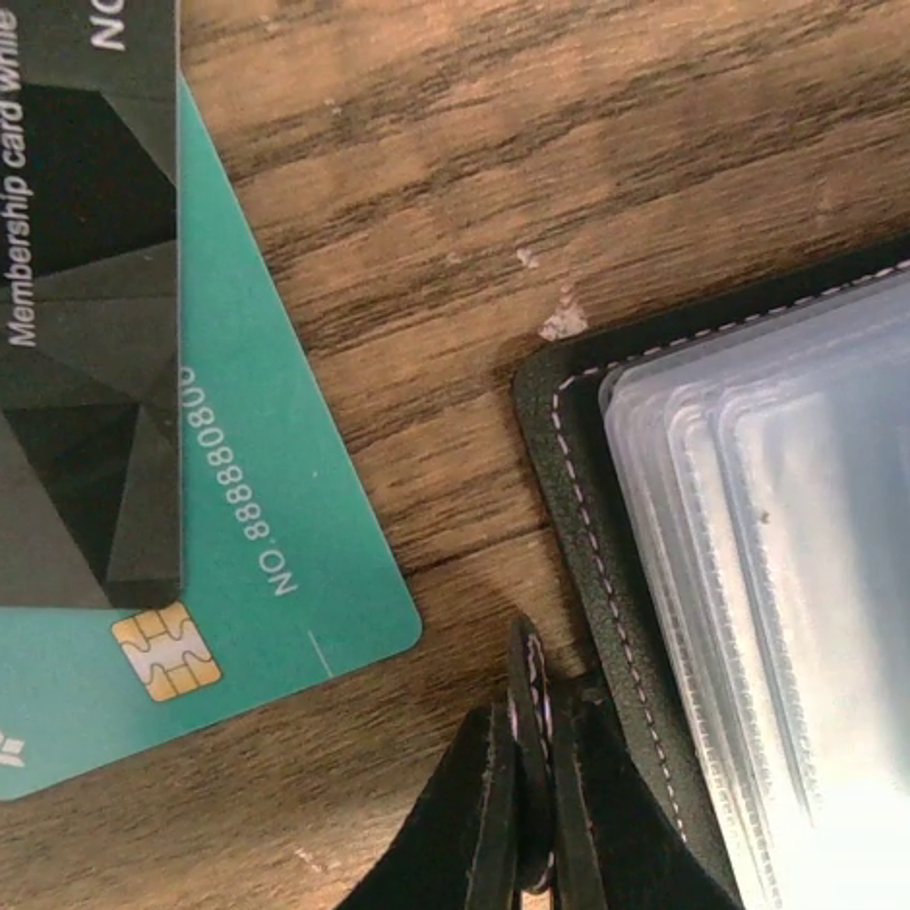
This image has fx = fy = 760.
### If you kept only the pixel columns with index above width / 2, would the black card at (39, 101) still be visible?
no

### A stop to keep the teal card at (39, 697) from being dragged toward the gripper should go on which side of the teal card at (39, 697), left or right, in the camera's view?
right

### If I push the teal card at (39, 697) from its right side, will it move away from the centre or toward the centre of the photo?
away from the centre

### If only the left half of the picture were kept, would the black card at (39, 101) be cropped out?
no

